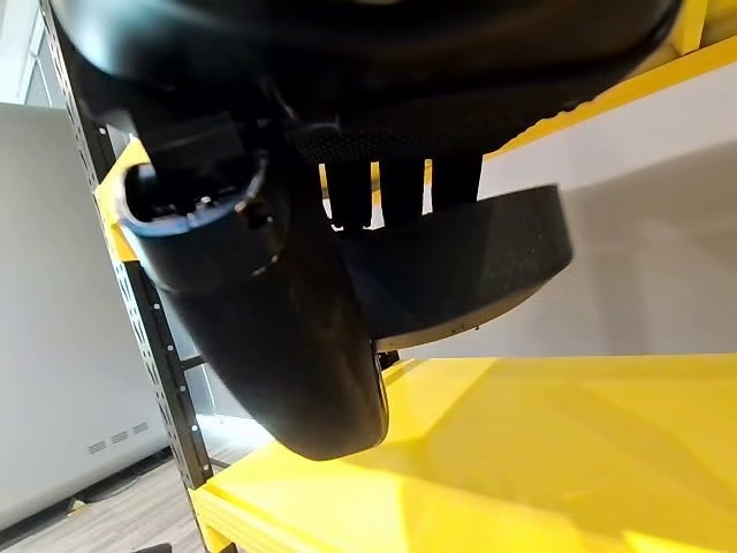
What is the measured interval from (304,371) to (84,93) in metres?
0.06

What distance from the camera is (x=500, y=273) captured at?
8.6 cm

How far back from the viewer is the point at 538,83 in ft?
0.17

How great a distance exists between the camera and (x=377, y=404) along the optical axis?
3.28 inches

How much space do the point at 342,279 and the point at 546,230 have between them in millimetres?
61

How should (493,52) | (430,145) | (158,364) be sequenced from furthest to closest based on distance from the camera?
(158,364) > (430,145) > (493,52)

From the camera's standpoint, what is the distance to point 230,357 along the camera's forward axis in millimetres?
63

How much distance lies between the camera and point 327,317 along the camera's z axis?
0.208ft

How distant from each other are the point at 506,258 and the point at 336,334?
48mm

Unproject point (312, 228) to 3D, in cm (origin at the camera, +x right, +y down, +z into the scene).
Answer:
(-1.0, -1.0, 6.1)

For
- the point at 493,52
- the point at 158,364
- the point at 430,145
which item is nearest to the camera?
the point at 493,52

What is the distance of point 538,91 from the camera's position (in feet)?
0.17

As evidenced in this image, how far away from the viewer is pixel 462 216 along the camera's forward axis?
85mm

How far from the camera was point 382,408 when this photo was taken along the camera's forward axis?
0.09 metres

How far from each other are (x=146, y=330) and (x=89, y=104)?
666 mm

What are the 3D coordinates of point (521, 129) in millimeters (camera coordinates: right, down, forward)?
(28, -29, 64)

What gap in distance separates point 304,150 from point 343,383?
0.149 ft

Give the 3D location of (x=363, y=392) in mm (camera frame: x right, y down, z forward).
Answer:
(-1, 23, 76)

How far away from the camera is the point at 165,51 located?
42 millimetres

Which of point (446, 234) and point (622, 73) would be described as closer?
point (622, 73)

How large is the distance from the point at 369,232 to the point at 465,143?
1.14 inches

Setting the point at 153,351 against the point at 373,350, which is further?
the point at 153,351

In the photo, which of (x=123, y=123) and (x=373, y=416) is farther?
(x=373, y=416)
